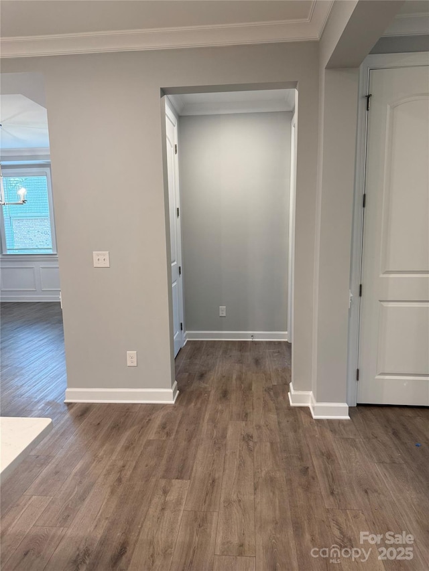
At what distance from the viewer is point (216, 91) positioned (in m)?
2.62

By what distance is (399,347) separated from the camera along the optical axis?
2.64 meters

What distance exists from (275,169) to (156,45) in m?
1.93

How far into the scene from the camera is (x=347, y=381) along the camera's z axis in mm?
2709

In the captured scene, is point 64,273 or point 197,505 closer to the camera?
point 197,505

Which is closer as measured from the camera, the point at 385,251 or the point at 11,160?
the point at 385,251

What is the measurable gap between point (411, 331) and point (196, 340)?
2.42m

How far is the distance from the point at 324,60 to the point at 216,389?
2.54 m

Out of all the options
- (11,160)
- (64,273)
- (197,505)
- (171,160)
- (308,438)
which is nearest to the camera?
(197,505)

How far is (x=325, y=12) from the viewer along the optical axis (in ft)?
6.73

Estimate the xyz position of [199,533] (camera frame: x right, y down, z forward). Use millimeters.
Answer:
(-69, 1128, 1621)

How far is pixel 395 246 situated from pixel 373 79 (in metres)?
1.14

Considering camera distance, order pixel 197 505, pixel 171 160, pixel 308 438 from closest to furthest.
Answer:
pixel 197 505
pixel 308 438
pixel 171 160

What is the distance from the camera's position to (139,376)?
9.33 ft

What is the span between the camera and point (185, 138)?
403 cm

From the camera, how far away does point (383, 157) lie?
246 centimetres

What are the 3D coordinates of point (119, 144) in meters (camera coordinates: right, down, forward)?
(-0.69, -1.03, 2.59)

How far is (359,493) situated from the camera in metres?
1.84

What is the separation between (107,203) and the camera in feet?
8.72

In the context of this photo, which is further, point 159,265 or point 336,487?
point 159,265

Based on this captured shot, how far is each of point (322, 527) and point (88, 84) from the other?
304cm

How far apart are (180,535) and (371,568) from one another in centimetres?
80

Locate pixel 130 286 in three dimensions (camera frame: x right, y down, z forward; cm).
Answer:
(-65, 1, 274)
